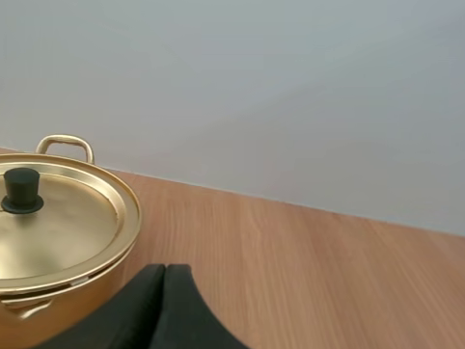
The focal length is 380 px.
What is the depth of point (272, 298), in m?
0.342
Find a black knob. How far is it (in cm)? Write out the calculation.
Position in the image: (21, 189)
Edges: (22, 167), (22, 213)
Apparent span = 213 − 167 = 46 px
Actual span ≈ 3.2 cm
Distance = focal length × actual span ÷ apparent span = 380 × 3.2 ÷ 46 = 26.4 cm
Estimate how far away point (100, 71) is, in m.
0.437
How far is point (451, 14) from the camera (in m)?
0.396
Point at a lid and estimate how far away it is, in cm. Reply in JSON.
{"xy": [10, 229], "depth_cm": 23.9}
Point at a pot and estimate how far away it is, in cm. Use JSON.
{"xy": [0, 292], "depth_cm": 19.6}
